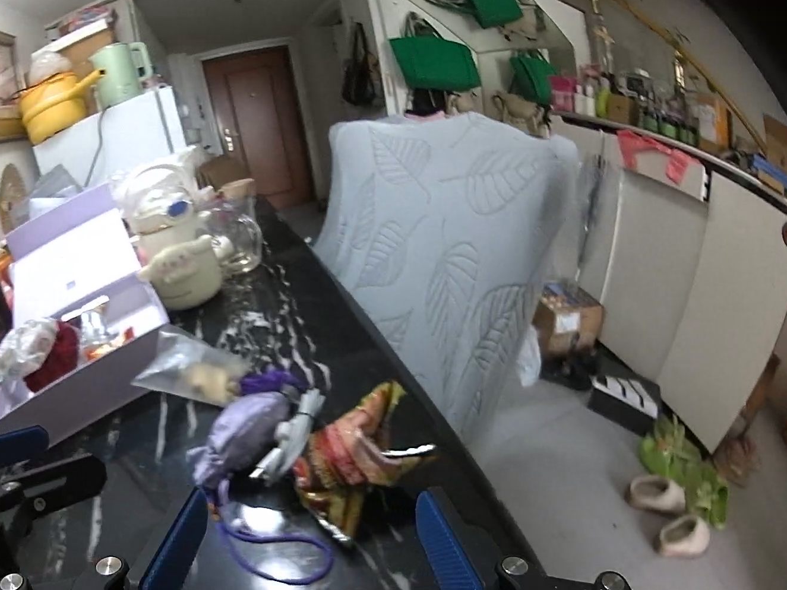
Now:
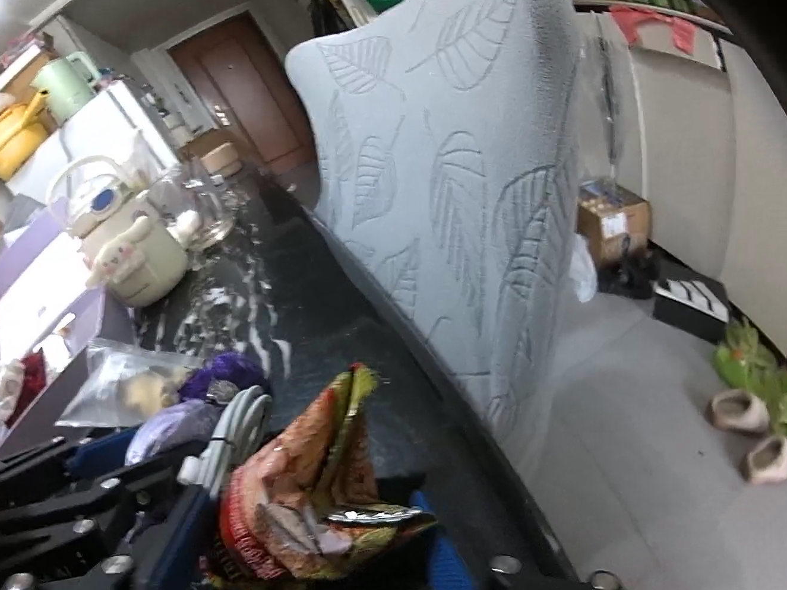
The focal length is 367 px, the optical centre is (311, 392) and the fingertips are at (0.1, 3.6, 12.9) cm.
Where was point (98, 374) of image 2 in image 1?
[173, 353]
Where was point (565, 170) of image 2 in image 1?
[532, 289]
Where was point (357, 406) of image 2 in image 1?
[397, 401]
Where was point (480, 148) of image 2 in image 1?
[478, 260]
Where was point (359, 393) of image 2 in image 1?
[397, 394]
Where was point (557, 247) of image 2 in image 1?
[514, 339]
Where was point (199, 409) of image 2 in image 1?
[281, 398]
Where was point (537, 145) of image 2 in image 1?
[519, 269]
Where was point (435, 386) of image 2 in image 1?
[429, 413]
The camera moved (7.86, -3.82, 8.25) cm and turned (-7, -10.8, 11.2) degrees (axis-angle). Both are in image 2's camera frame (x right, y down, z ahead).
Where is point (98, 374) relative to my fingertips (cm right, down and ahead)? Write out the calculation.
In image 1: (173, 353)
Lens distortion: too large to triangulate
Depth by eye ≈ 21.9 cm
Right of the camera ≈ -14.5 cm
Down from the camera ≈ -1.3 cm
From the fingertips = (right, down, depth) - fingertips = (-14.5, -1.3, 21.9) - (0.1, 3.6, 12.9) = (-14.6, -4.9, 9.0) cm
If I closed now, would that point be between the fingertips? no
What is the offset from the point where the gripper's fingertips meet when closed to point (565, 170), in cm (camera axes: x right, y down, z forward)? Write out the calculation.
In image 1: (532, 289)
Lens distortion: too large to triangulate
Depth by eye ≈ 15.9 cm
Right of the camera ≈ 16.2 cm
Down from the camera ≈ -14.2 cm
From the fingertips = (right, down, depth) - fingertips = (16.2, -14.2, 15.9) - (0.1, 3.6, 12.9) = (16.1, -17.8, 3.0) cm
If I closed now, would that point be between the fingertips? no
